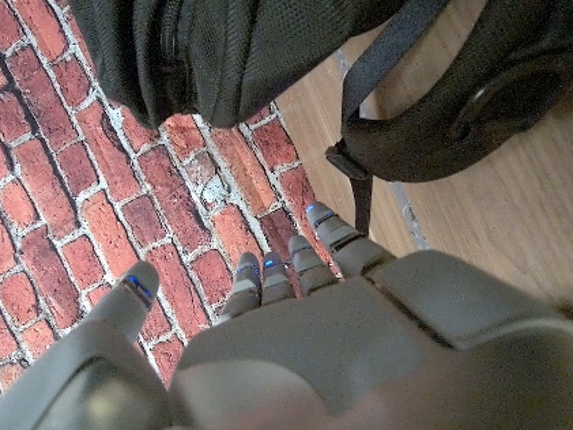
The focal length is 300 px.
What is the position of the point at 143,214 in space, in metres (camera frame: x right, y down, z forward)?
(-0.266, -0.001, 0.524)

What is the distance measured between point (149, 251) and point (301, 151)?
0.318 meters

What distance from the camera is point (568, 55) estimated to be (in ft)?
0.378

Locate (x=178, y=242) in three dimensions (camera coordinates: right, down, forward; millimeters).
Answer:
(-200, 47, 530)

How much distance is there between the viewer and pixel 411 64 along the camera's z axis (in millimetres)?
212

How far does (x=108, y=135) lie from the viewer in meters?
0.526

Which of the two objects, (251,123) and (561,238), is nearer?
(561,238)

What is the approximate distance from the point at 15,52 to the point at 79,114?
163mm

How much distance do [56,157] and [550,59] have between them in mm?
654

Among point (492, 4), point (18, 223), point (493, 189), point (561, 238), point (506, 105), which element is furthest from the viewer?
point (18, 223)

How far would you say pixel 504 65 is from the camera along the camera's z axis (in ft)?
0.378

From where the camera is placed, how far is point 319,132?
0.420 metres

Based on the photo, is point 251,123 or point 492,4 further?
point 251,123

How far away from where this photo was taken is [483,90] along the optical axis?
119mm

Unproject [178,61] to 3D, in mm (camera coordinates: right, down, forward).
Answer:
(-59, -76, 157)

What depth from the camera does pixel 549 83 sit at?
125mm

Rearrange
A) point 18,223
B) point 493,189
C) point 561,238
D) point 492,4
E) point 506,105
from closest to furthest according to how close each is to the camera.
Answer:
point 492,4 < point 506,105 < point 561,238 < point 493,189 < point 18,223

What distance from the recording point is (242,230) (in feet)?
1.777

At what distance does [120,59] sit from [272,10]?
8.9 centimetres

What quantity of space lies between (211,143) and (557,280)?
0.484 meters

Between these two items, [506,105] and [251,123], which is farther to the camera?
[251,123]

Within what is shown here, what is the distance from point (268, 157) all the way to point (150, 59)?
1.373 ft

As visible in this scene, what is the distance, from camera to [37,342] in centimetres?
48.5
